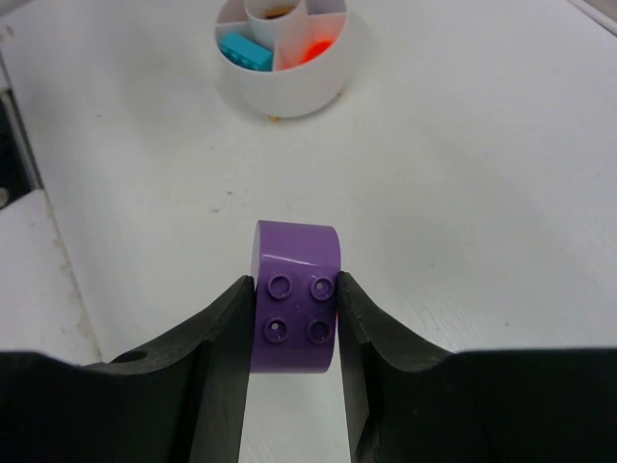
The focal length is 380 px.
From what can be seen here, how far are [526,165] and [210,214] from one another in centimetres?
35.6

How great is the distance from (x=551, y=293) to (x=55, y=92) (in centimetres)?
69.1

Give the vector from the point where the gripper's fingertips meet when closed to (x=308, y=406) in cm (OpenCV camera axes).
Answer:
(0.3, 14.3, 20.9)

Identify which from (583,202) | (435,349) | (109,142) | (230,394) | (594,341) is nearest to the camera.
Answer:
(435,349)

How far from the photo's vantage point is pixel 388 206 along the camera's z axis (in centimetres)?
41.5

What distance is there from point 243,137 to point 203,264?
0.547 ft

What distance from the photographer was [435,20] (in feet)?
1.62

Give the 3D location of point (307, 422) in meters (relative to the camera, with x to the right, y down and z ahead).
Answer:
(-0.003, 0.175, 0.354)

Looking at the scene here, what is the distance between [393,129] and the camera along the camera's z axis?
0.45m

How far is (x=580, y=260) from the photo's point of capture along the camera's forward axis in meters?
0.37

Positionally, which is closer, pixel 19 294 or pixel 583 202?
pixel 583 202

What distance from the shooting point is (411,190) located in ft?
1.37

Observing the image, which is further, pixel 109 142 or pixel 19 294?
pixel 109 142

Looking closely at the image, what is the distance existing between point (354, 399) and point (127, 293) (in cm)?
39.9

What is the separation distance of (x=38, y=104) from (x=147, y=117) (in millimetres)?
188

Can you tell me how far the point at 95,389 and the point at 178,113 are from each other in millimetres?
518

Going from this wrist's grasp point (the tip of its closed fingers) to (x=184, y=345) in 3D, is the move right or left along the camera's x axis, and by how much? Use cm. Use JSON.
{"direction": "left", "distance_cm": 2.2}

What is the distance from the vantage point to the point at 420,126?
17.46 inches

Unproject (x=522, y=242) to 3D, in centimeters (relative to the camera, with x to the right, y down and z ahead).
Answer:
(21.3, 0.8, 38.1)

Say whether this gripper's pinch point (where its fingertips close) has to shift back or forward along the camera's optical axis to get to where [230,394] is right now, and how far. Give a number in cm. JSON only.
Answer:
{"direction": "back", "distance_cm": 5.2}

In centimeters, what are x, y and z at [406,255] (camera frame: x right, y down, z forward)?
(9.9, 2.1, 39.4)

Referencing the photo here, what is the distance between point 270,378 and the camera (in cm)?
37.2

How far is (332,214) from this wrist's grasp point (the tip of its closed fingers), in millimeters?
277

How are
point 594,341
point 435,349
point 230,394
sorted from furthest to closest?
1. point 594,341
2. point 230,394
3. point 435,349

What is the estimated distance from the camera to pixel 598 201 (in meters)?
0.38

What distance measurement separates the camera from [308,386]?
364 millimetres

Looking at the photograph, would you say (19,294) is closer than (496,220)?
No
